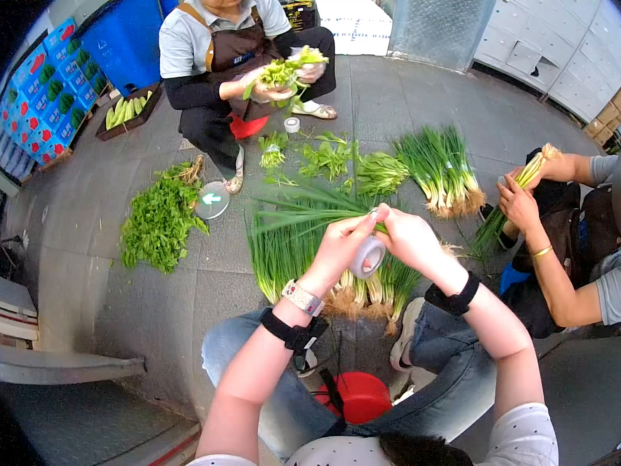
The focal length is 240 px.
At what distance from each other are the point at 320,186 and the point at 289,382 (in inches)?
29.41

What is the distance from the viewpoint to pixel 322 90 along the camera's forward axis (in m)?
1.002

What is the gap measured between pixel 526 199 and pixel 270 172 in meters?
0.905

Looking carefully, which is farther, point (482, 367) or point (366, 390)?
point (366, 390)

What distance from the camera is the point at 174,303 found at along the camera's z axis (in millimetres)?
849

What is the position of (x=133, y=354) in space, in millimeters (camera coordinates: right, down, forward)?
(-862, 563, 789)

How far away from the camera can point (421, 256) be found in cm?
30.5

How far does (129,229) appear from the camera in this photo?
982 mm

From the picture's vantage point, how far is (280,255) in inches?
32.46

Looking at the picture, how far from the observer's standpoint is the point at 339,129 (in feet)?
3.474

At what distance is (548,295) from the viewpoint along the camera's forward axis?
1.008ft

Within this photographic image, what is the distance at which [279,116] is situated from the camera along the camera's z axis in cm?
112.7

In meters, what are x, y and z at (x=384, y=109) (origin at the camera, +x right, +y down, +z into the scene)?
(0.387, -0.673, 1.121)

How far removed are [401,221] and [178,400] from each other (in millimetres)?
1086

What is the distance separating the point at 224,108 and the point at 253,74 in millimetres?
270

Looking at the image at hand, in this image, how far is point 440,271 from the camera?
0.290 m

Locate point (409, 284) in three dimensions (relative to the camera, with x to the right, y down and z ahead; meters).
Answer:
(0.345, 0.181, 0.769)

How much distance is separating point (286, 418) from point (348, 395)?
0.278 m

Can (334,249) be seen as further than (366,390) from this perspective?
No

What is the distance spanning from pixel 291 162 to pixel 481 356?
956 mm
